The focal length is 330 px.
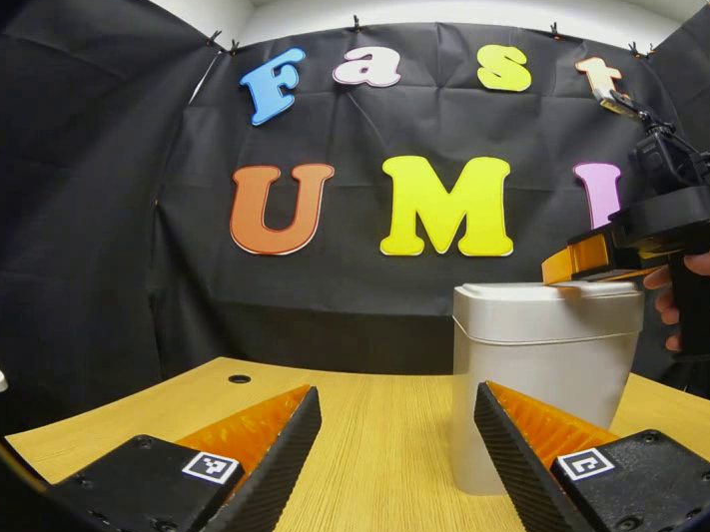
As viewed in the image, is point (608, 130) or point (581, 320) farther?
point (608, 130)

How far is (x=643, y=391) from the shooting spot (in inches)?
15.71

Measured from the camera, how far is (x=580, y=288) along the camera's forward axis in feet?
0.71

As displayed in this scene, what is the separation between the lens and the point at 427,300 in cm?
75.7

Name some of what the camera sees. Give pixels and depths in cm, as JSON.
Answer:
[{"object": "counter", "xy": [365, 488], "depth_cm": 30.0}, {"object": "white garbage bin", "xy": [535, 359], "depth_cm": 22.4}]

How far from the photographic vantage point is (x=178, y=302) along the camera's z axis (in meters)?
0.82

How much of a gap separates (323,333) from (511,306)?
59.8 centimetres

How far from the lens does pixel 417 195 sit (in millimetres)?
787

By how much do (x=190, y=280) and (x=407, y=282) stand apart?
601 millimetres

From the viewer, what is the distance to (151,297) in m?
0.78

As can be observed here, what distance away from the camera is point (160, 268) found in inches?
31.49

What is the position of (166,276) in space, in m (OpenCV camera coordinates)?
(-0.548, 0.039, 0.804)

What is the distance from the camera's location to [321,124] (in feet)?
2.80

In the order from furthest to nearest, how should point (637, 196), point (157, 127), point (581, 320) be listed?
point (157, 127) > point (637, 196) > point (581, 320)

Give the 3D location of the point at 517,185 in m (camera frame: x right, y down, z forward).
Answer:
(0.434, -0.249, 0.753)

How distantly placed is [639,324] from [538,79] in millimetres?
1003

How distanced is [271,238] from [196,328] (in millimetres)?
370

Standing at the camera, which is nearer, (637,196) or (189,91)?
(637,196)
